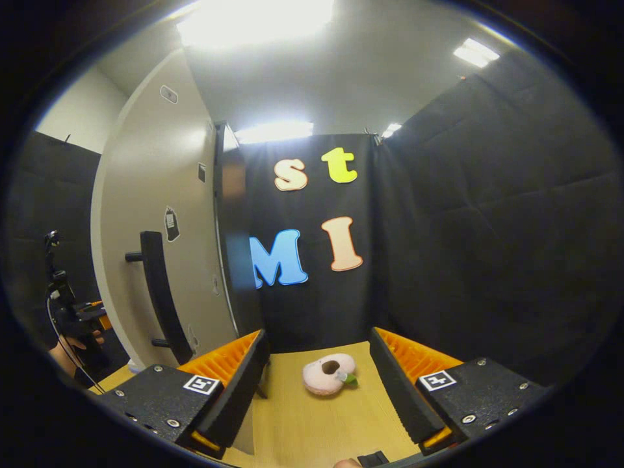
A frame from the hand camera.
### How far does pixel [359, 329] lie from the point of view of this shot? Reply in plain English.
Close to 93.6 cm.

### How much distance separates the camera from pixel [436, 151]? Reply in plain English.
Somewhere near 73.6 cm.

### Roughly how far is pixel [379, 287] from pixel [328, 170] in the actual scene? Reply in plain English.
It comes to 78.6 cm.

### From where this photo was taken, how far away is pixel [278, 140]? Reply in plain English.
Approximately 119.7 cm.

